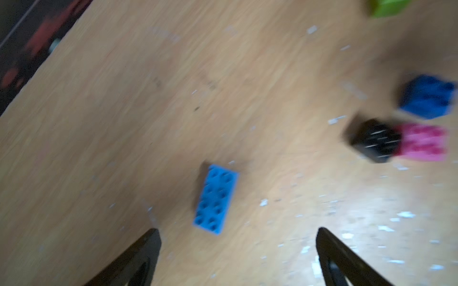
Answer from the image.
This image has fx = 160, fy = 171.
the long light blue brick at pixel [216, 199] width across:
3.4 cm
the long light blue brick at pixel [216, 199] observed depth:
16.7 cm
